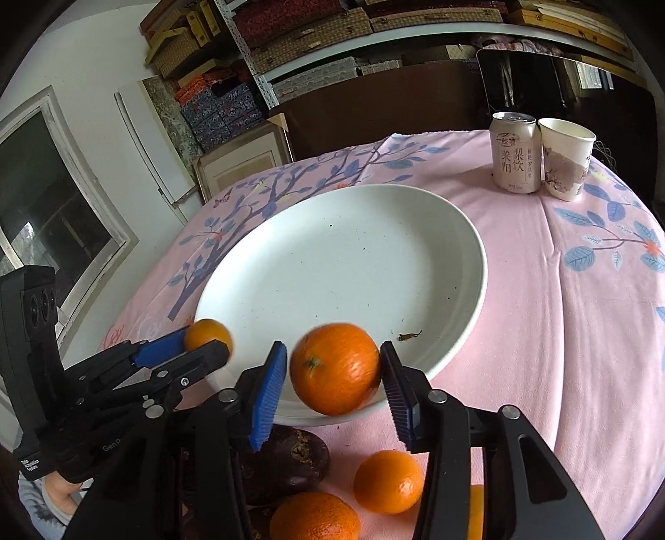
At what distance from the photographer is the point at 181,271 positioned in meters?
0.382

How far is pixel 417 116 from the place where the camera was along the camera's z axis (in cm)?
80.9

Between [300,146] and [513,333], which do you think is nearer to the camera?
[513,333]

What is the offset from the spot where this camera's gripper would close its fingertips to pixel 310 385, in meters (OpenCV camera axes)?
(-0.010, 0.003, -0.035)

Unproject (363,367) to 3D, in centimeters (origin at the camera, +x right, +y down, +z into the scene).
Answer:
(1.1, 3.3, 9.7)

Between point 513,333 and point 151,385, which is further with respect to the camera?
point 513,333

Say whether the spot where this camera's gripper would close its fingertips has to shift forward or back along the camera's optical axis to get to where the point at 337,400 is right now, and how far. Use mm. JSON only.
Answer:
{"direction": "back", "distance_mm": 36}

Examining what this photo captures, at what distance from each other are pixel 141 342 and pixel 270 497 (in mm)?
147

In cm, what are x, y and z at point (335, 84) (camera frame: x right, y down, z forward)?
(0.5, -81.6, 82.1)

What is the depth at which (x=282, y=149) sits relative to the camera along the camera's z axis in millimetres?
1035

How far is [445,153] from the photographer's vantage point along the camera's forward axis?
1.122 feet

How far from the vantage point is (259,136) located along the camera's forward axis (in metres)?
1.025

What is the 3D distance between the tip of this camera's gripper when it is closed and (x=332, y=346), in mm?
34

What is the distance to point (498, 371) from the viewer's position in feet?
0.426

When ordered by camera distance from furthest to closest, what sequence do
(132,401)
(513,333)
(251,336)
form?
1. (251,336)
2. (513,333)
3. (132,401)

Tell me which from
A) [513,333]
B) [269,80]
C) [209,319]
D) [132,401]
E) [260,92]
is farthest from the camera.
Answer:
[260,92]

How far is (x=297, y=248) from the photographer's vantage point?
284mm

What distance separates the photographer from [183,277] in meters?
0.363

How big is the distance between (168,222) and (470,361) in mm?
1511

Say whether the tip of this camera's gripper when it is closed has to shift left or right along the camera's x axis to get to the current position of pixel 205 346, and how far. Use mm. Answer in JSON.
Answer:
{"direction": "left", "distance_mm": 78}

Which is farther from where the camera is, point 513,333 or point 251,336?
point 251,336

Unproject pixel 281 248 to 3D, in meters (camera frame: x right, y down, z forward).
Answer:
(-0.060, -0.040, 0.288)

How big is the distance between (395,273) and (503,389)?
126 mm

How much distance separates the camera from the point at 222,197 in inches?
22.83

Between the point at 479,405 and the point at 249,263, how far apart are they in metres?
0.258

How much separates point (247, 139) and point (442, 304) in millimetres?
1240

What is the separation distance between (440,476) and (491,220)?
0.245 meters
